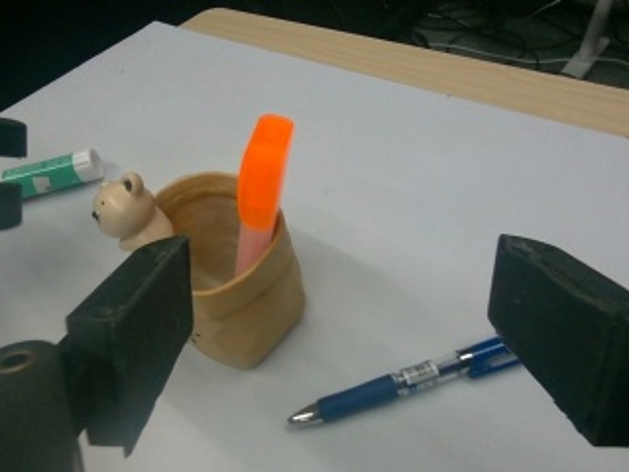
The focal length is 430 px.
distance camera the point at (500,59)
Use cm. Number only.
147.8
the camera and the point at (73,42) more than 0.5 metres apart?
Yes
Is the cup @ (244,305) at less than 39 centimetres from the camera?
Yes
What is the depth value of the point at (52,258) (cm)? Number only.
29.8
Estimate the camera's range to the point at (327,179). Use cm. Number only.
31.2
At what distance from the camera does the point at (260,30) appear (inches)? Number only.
20.8
